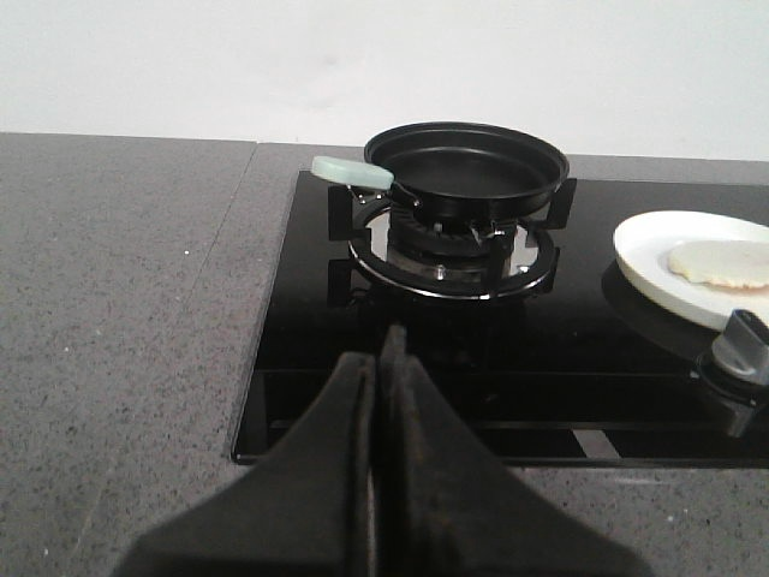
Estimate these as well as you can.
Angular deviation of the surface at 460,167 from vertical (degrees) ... 73
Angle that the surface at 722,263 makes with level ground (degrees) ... 9
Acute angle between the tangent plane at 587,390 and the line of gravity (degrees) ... 90
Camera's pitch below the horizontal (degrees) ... 33
